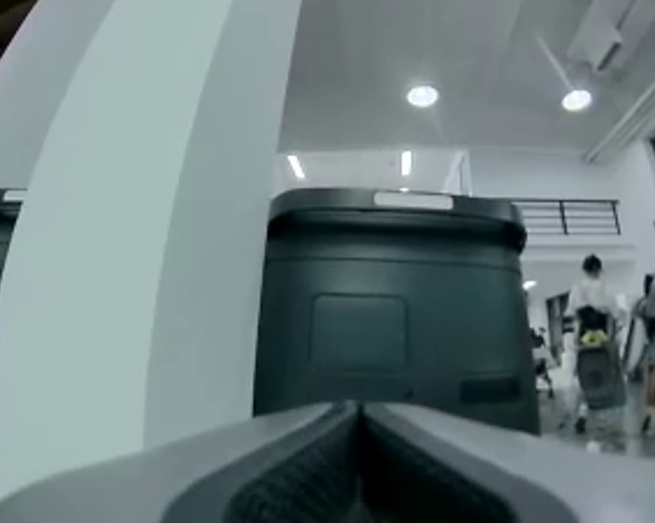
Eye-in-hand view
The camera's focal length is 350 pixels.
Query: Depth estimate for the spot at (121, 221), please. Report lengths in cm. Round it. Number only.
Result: 30
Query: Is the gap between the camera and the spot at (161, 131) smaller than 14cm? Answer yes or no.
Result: no
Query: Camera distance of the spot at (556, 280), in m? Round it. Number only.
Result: 6.01
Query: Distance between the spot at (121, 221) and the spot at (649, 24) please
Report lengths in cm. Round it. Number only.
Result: 657
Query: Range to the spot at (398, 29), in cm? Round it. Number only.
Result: 423
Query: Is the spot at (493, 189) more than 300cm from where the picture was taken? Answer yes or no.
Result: yes
